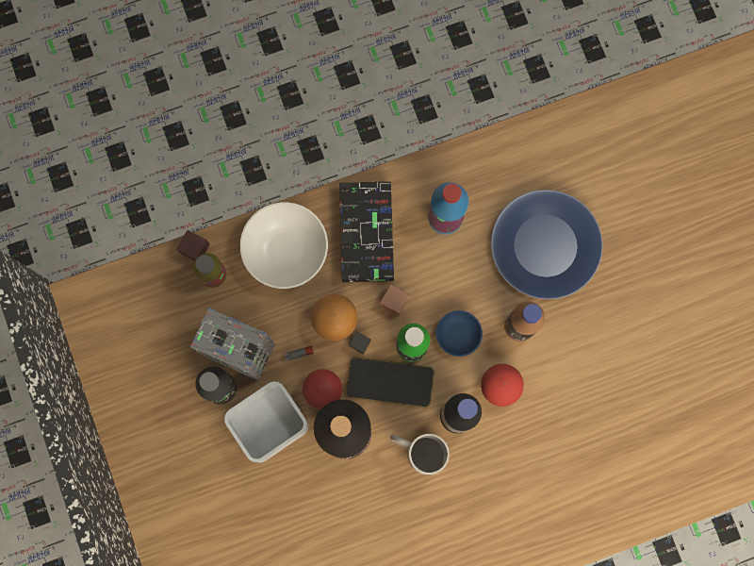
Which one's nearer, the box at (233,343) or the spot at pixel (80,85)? box at (233,343)
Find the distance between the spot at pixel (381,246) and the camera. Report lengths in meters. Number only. 2.03
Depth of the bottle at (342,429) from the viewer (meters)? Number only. 1.71
